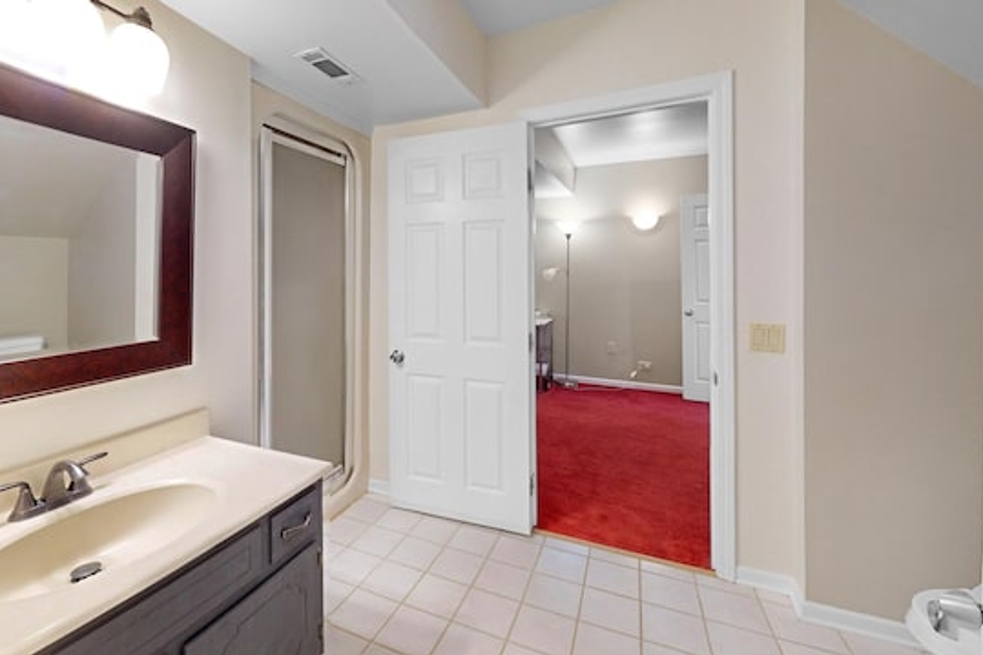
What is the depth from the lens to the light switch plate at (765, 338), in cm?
189.4
